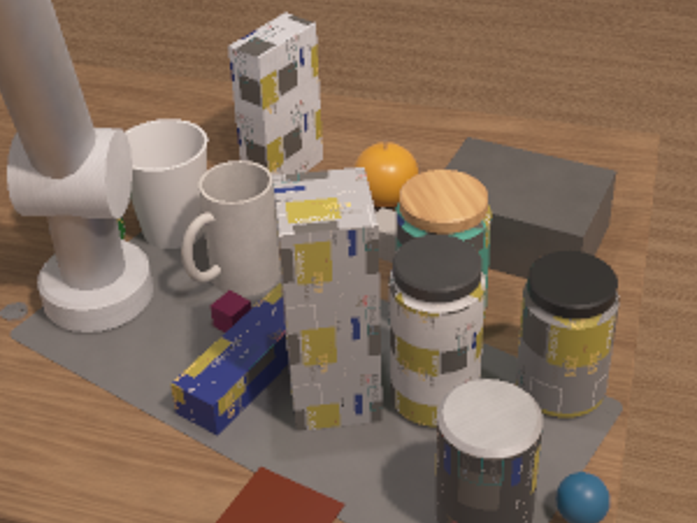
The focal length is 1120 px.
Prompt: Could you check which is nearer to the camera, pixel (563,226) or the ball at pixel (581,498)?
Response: I'd say the ball at pixel (581,498).

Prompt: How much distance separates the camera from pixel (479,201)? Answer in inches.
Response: I'd estimate 36.9 inches.

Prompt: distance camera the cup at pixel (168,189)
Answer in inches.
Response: 42.0 inches or so.

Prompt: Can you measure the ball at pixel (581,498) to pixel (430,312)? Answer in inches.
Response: 6.8 inches

